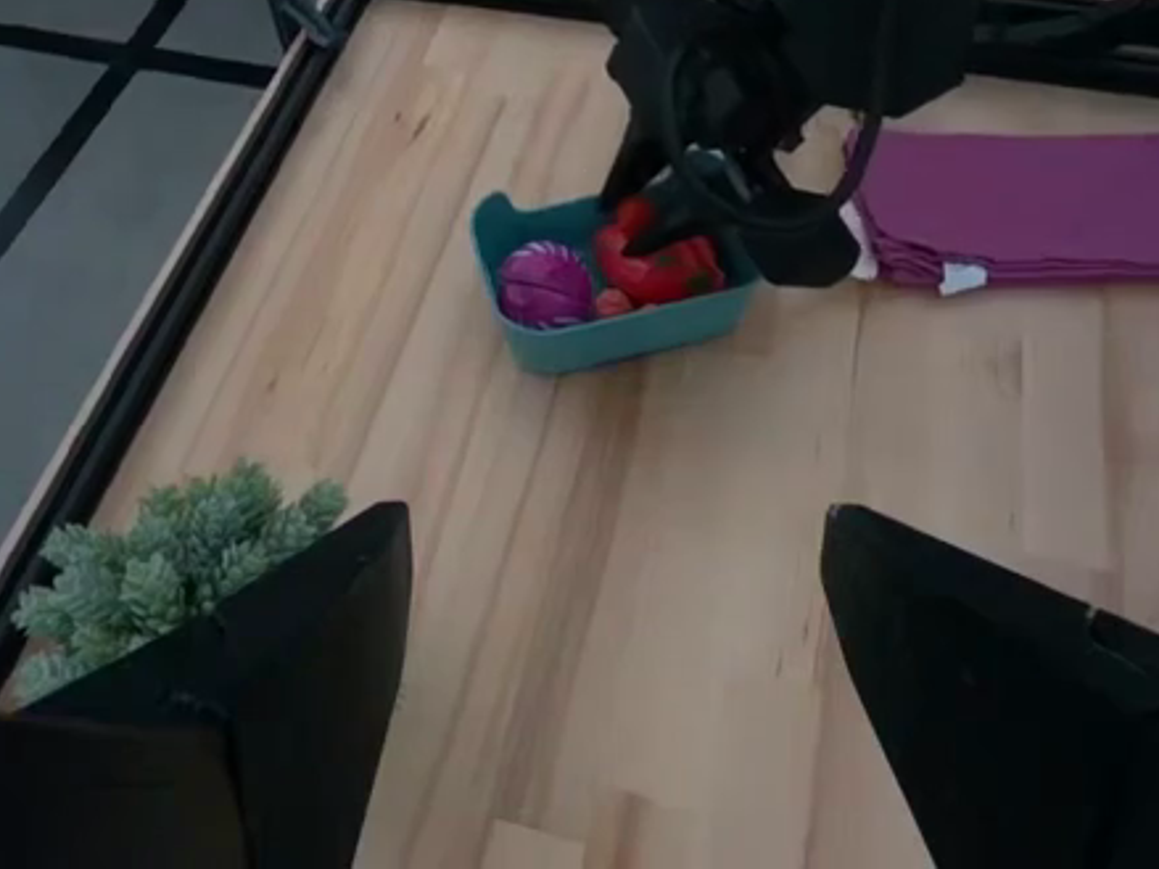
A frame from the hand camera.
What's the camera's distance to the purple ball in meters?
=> 0.464
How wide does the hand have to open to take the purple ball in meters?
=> 0.052
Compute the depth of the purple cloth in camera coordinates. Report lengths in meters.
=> 0.522
